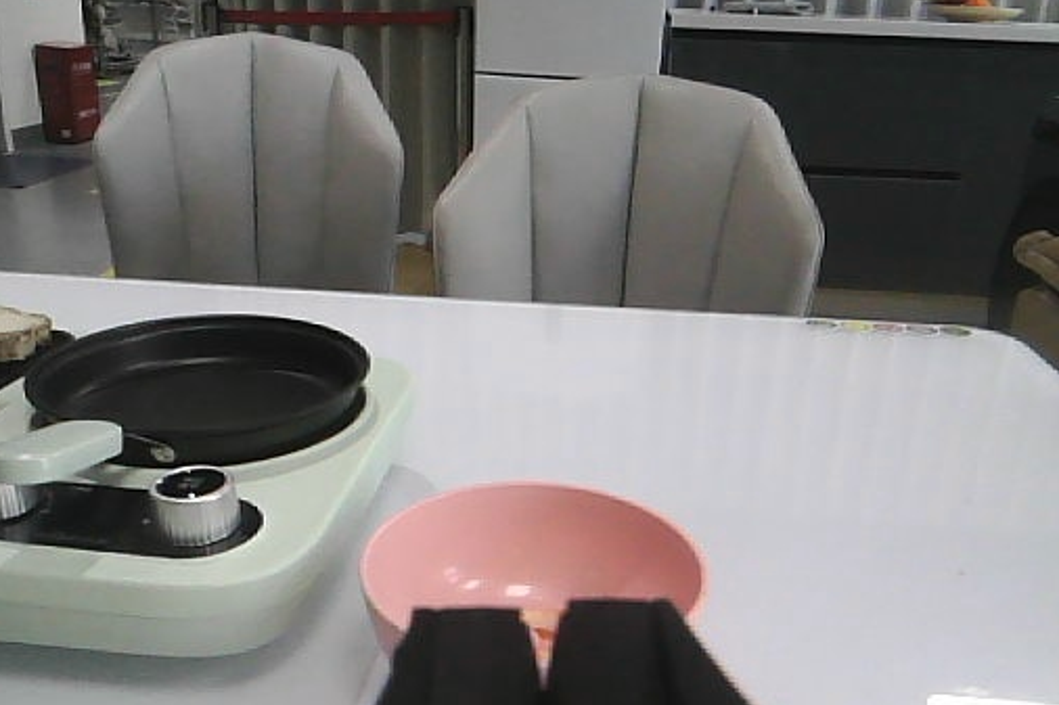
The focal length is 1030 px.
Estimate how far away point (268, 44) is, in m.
1.77
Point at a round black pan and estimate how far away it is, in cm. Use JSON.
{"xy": [235, 388], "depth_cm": 55.3}
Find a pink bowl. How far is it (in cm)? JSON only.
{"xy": [528, 549], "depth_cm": 43.9}
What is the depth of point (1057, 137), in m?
2.02
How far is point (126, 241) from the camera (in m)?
1.67
